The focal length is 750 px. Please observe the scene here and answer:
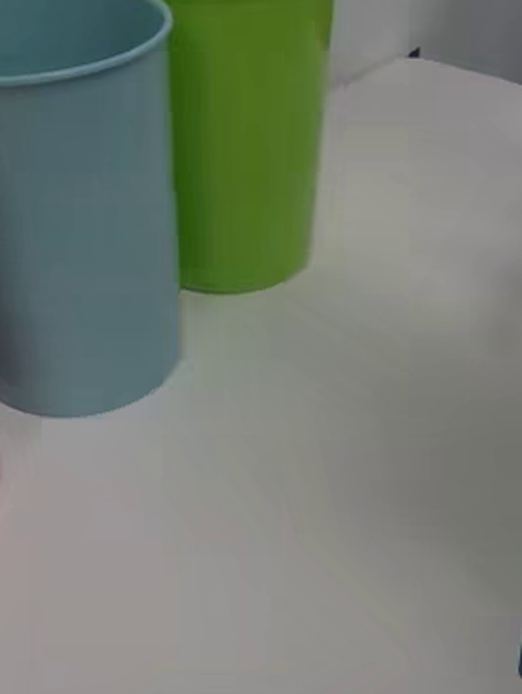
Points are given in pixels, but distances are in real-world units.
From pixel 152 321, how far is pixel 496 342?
25.5 centimetres

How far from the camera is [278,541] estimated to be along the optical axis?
418mm

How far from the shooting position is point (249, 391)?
0.518 meters

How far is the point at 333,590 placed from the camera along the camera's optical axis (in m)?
0.392

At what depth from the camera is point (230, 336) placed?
56.5 centimetres

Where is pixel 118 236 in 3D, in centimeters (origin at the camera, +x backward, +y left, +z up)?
(-43.2, 8.1, 6.2)

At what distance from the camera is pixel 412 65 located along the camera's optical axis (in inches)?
38.82

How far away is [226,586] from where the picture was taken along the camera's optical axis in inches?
15.50

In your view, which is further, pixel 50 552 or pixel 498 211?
pixel 498 211

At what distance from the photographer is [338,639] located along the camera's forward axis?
0.369m

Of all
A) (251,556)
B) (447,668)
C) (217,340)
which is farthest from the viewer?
(217,340)

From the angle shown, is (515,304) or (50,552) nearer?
(50,552)

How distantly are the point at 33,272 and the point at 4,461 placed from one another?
12.8cm

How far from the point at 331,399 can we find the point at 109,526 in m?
0.175

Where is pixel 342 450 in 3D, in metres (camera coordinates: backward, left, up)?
(-0.474, -0.052, -0.067)

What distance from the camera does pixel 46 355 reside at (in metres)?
0.463

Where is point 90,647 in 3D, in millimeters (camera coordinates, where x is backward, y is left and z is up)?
(-365, 88, -154)

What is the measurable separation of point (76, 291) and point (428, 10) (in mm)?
768

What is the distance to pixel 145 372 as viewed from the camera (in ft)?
1.652

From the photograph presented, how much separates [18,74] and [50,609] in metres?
0.337

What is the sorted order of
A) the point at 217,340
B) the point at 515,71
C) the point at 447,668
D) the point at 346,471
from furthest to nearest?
the point at 515,71 → the point at 217,340 → the point at 346,471 → the point at 447,668

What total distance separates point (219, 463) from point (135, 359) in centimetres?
9.0
